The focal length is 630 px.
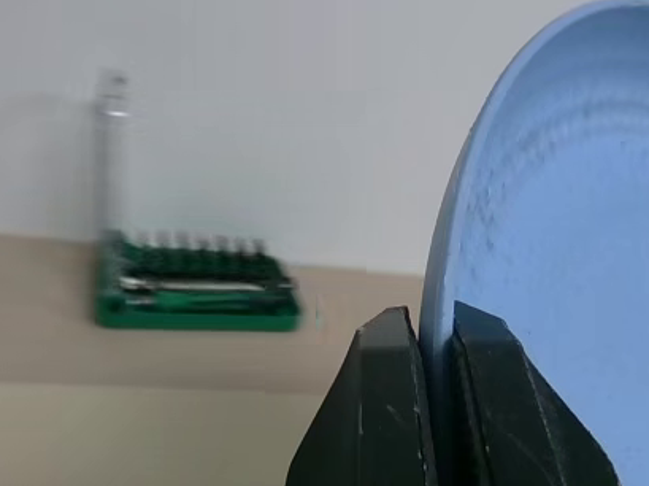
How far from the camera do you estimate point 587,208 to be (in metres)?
0.142

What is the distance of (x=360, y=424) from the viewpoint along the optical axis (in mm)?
67

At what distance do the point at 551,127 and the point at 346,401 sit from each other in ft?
0.316

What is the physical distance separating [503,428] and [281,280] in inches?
17.80

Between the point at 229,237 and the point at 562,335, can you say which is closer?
the point at 562,335

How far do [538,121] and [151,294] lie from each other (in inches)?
14.37

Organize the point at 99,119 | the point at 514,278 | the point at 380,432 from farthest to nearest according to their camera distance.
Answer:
the point at 99,119 → the point at 514,278 → the point at 380,432

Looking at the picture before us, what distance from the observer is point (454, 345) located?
0.258 ft

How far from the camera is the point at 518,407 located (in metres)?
0.068

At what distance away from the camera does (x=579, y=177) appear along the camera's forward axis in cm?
14.4

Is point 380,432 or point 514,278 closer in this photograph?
point 380,432

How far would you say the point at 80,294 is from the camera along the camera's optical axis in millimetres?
467

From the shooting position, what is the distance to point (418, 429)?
6.6cm

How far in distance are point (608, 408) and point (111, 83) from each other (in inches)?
17.54

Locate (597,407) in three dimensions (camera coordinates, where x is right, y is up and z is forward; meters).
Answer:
(0.056, -0.034, 0.124)

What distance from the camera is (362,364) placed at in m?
0.075

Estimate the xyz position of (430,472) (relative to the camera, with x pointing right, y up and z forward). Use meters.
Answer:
(0.011, -0.024, 0.063)

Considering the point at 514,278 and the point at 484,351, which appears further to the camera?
the point at 514,278

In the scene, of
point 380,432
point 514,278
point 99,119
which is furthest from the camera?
point 99,119

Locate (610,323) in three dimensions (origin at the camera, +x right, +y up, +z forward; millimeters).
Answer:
(63, -18, 134)

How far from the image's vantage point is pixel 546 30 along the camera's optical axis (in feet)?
0.431

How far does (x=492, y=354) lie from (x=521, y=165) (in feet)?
0.229
